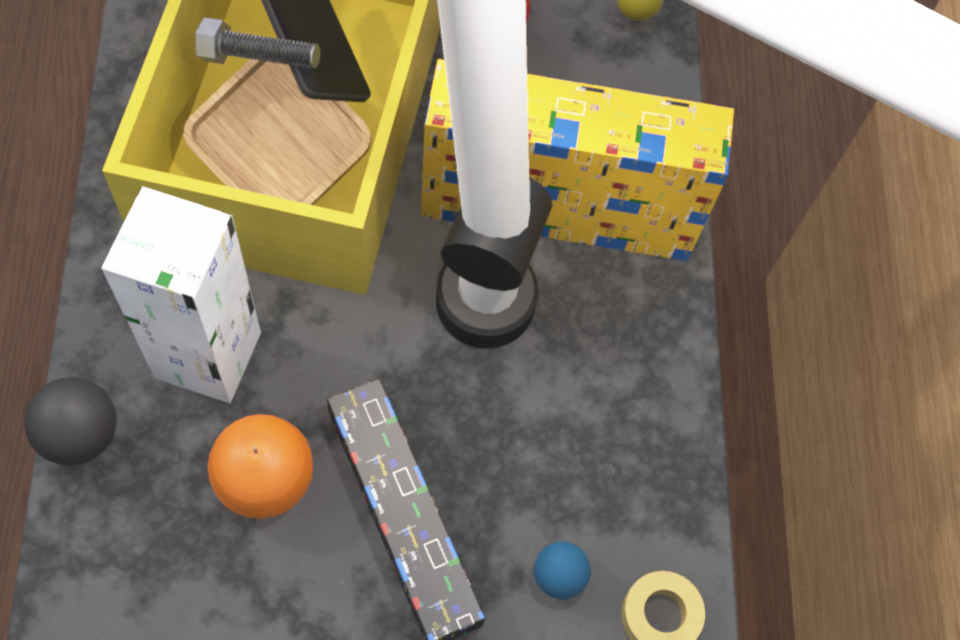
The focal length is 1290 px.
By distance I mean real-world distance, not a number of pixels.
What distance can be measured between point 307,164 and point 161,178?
0.496 ft

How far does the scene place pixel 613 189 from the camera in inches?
39.63

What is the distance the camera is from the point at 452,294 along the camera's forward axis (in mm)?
1033

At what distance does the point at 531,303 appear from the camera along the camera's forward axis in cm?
103.4

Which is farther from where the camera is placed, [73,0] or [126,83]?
[73,0]

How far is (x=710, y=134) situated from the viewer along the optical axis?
0.974 m

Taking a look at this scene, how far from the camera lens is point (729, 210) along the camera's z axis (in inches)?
74.18

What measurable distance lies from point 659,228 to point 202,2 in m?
0.428

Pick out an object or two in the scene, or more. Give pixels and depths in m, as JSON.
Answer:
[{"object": "ball", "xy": [70, 421], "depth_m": 0.942}, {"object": "box", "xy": [405, 513], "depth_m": 0.960}]

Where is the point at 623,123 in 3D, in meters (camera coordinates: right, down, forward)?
(0.108, -0.149, 0.973)

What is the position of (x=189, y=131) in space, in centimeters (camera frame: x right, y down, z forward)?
(-23.7, -15.4, 104.9)

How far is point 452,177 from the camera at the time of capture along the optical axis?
3.375ft

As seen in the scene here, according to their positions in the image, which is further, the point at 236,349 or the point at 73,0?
the point at 73,0

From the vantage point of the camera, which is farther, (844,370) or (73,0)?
(73,0)

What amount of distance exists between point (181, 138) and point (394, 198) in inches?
7.55

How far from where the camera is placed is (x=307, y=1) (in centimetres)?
108.0

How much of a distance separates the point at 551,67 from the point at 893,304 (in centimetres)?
46.1

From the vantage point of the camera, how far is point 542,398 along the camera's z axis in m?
1.040
